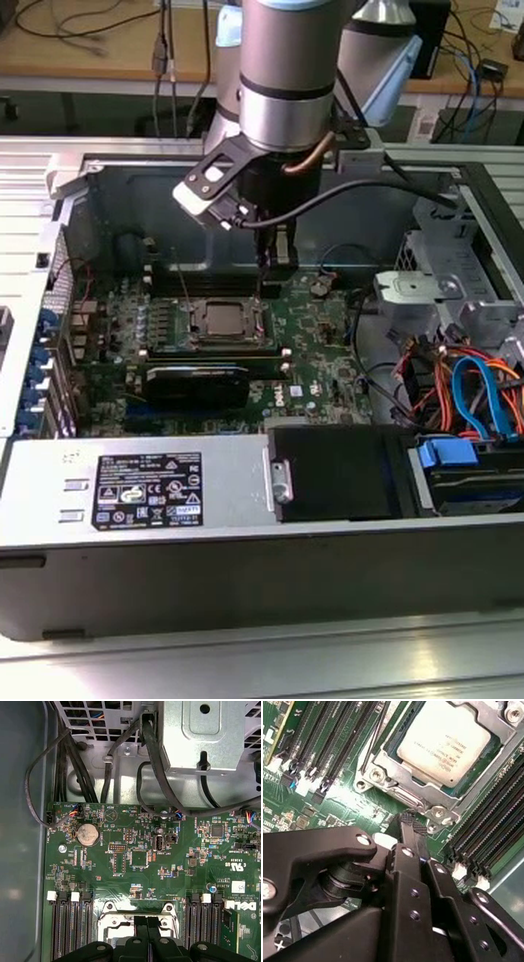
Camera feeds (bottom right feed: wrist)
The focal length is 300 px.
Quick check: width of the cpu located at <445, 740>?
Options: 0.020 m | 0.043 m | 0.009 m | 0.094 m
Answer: 0.043 m
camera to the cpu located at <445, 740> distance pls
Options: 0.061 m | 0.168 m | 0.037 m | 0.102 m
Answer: 0.168 m
